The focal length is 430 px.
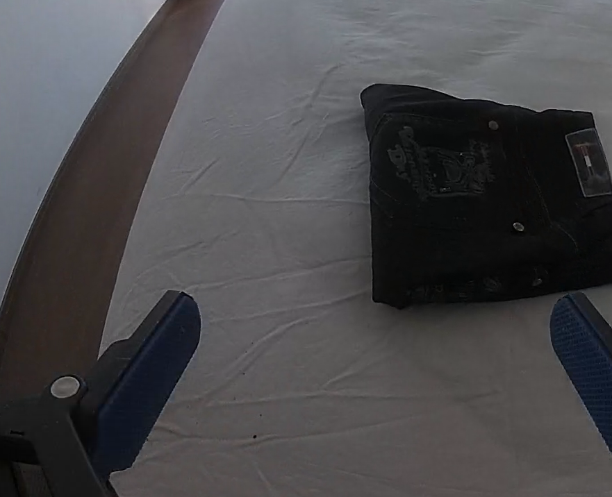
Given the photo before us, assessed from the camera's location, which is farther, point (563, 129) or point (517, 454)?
point (563, 129)

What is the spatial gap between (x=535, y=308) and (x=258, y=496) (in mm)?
221

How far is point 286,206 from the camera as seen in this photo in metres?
0.342

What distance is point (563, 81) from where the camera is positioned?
431mm

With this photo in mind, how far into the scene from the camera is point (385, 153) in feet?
1.156

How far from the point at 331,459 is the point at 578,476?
5.87 inches

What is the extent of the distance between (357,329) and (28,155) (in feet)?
4.862

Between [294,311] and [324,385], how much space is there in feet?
0.185

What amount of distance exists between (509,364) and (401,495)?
0.110 metres

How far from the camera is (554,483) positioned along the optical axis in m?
0.194

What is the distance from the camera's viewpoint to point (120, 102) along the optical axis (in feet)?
5.808

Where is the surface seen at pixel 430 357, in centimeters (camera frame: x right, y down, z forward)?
(7.7, 7.3, 26.2)

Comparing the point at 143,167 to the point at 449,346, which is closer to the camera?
the point at 449,346

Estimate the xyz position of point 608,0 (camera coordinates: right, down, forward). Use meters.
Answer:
(0.644, -0.522, 0.630)

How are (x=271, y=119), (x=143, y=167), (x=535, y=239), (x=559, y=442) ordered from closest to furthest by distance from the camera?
(x=559, y=442), (x=535, y=239), (x=271, y=119), (x=143, y=167)

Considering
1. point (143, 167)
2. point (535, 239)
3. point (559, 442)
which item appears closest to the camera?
point (559, 442)

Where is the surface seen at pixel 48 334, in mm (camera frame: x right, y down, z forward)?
(-818, 301, 1151)

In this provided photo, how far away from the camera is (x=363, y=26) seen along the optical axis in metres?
0.509

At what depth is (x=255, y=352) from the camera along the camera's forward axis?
0.897 ft

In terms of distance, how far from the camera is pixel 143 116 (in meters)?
1.692

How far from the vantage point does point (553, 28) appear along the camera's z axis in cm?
52.2

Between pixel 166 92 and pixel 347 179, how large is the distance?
1709 mm

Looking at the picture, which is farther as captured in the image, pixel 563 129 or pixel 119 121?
pixel 119 121
